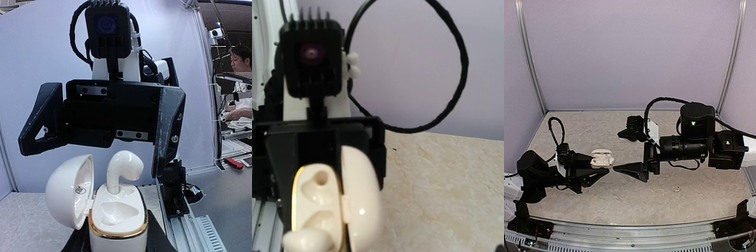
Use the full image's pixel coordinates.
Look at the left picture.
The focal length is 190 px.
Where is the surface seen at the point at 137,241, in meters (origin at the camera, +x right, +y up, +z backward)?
(0.005, -0.045, -0.062)

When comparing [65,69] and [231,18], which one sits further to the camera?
[231,18]

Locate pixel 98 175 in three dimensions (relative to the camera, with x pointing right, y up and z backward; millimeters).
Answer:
(-121, -221, -799)

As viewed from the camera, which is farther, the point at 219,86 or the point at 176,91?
the point at 219,86

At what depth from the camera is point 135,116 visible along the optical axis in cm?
17.5

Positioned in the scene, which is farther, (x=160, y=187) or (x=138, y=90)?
(x=160, y=187)

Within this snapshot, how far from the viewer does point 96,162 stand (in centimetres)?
79.2

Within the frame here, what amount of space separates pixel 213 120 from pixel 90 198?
2.492 ft

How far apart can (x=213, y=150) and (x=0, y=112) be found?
40.90 inches

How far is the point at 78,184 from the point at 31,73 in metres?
0.82

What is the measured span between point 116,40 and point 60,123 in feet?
0.30

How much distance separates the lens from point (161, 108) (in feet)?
0.44

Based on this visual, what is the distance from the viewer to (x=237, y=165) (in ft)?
2.20

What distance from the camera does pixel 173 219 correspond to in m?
0.48

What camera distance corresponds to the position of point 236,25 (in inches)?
146.49

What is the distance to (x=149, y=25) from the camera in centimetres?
69.6

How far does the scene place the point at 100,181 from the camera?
0.80 meters
